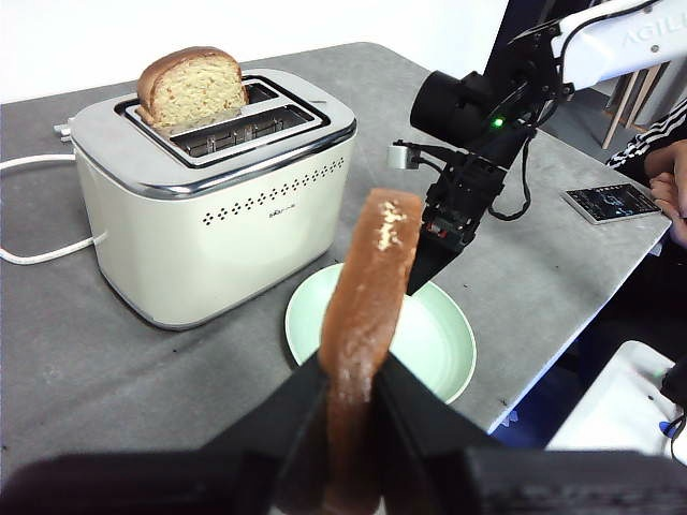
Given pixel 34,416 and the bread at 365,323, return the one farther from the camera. The more distant is pixel 34,416.
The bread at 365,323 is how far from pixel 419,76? About 1069mm.
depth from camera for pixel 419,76 Around 1082mm.
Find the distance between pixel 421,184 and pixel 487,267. I get 189mm.
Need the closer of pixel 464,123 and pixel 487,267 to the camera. Pixel 464,123 is closer to the camera.
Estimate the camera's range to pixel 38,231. That's 551mm.
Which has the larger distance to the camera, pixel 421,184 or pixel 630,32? Pixel 421,184 is the farther one.
